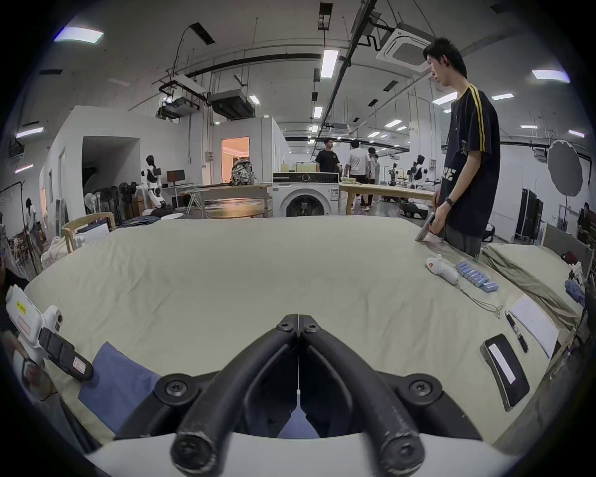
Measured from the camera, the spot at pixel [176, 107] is 357.0 centimeters away.
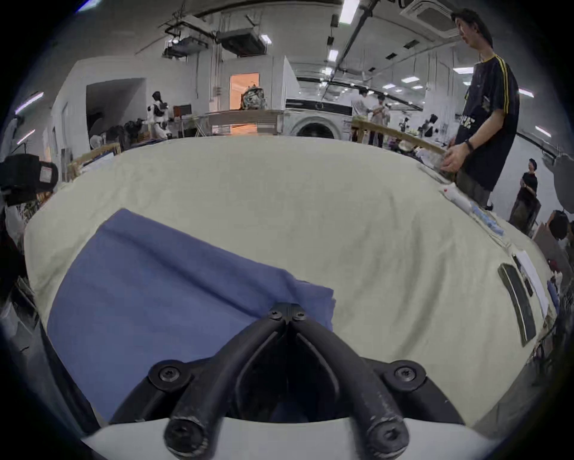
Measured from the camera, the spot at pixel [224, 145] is 60.4 centimeters away.
